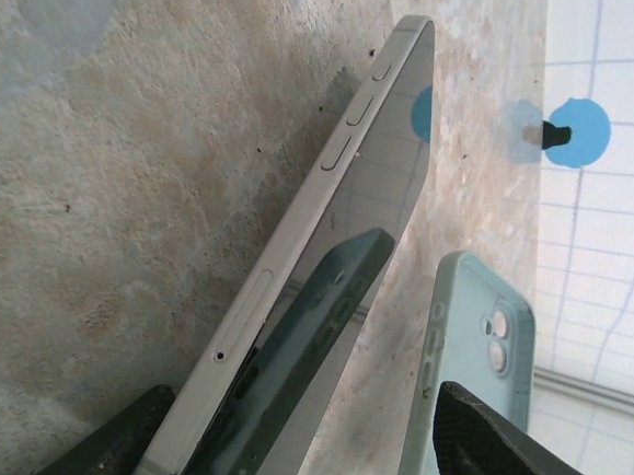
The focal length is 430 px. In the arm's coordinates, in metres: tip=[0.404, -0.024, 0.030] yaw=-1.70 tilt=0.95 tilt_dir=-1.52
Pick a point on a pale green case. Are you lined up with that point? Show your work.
Pale green case: pixel (476, 356)
Where the gripper would land if lowered straight down: (222, 369)
Offset right in the image ≈ 0.120 m
Offset up in the image ≈ -0.044 m, ignoring height (the point only appears above the landing spot because of the viewpoint)
Image right, in the arm's axes = (cos(yaw), sin(yaw)) = (cos(-1.70), sin(-1.70)) = (-0.129, -0.992)
Image up, in the arm's axes = (-sin(yaw), cos(yaw)) = (0.992, -0.129)
Move = offset right × image right + offset up × image up = 0.120 × (-0.129, -0.992) + (-0.044) × (0.992, -0.129) = (-0.059, -0.113) m
Goal = tip + move = (0.404, -0.024) + (-0.059, -0.113) = (0.345, -0.137) m
Length of the move = √((-0.059)² + (-0.113)²) = 0.127 m
Lined up (within 0.02 m)? 0.127 ≥ 0.02, so no
